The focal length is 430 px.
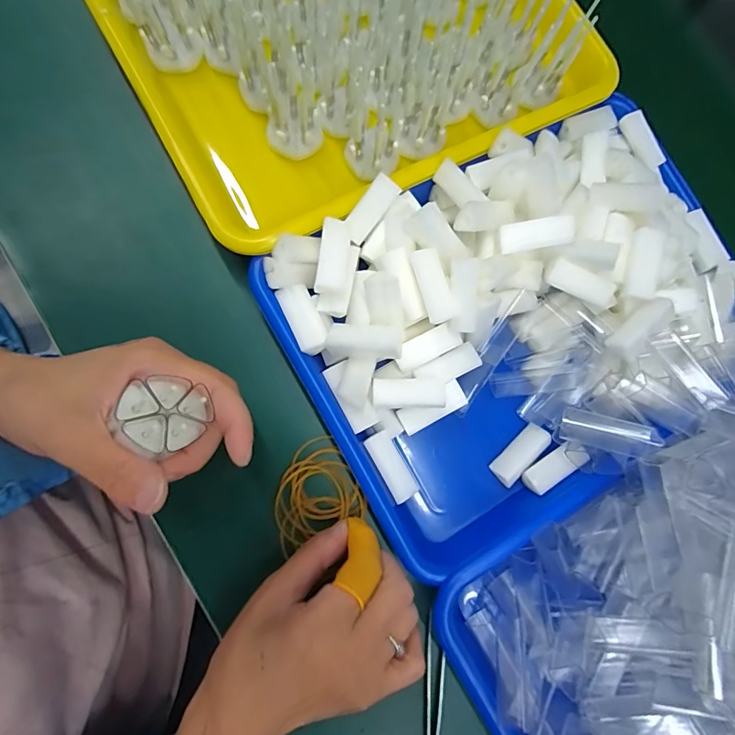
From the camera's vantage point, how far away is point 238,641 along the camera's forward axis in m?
0.235

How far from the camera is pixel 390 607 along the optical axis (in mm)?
232

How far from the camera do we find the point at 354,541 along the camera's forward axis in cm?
25.1

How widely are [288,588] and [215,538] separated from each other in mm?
66

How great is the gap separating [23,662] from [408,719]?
0.217 metres

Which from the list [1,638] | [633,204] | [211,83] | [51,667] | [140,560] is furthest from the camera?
[140,560]

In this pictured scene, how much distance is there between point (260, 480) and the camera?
29.7cm

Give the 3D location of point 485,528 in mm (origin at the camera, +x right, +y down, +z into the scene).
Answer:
(79, 106, 284)

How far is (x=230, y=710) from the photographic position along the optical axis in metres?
0.221

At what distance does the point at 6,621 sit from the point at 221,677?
0.107 meters

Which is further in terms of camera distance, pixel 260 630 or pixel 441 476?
pixel 441 476

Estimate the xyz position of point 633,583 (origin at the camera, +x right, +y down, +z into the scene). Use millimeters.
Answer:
(160, 130, 251)

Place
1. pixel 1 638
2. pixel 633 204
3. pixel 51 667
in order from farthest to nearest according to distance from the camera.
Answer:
pixel 633 204 > pixel 51 667 > pixel 1 638

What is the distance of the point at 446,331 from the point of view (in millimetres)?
278

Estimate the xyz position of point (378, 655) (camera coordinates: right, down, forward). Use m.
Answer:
(0.007, 0.150, 0.229)

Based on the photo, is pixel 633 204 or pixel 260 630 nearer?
pixel 260 630

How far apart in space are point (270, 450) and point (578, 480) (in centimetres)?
20.9

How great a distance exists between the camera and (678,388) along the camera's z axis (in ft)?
0.916

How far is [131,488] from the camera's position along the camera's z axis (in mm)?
199

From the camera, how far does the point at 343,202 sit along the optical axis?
283 mm

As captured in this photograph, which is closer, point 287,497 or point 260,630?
point 260,630

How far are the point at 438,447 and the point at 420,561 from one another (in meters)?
0.074

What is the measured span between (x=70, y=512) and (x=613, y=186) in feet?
1.396
